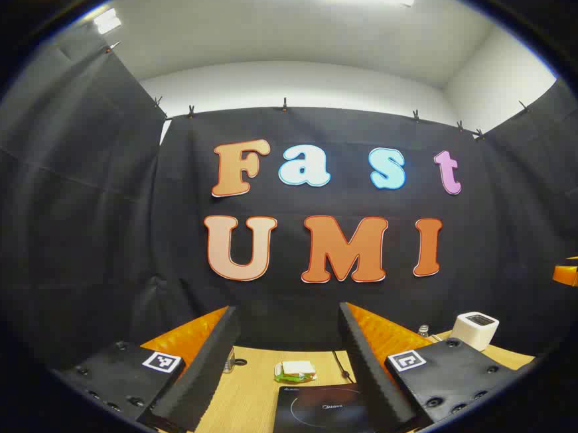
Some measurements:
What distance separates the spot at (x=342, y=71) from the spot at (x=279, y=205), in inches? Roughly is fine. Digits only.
95
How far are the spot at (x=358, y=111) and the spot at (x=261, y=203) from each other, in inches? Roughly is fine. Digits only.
27
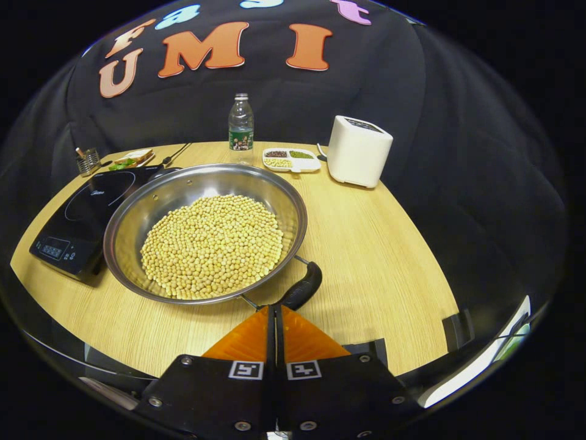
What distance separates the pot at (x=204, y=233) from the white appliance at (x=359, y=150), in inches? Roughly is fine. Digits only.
14
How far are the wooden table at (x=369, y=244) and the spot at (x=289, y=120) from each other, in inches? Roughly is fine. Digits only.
24
